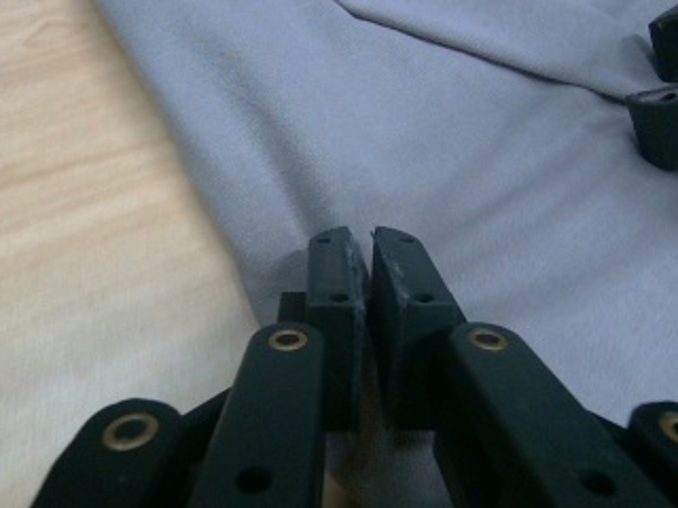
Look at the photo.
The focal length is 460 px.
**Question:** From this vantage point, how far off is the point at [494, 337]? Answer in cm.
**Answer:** 7.3 centimetres.

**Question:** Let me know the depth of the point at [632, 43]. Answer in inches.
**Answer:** 6.6 inches.

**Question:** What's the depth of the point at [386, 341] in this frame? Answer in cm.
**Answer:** 8.3 centimetres.

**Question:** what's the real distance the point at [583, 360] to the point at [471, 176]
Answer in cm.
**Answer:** 5.2 centimetres.

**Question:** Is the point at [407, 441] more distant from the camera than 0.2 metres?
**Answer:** No.

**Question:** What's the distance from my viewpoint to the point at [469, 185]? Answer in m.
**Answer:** 0.120 metres.

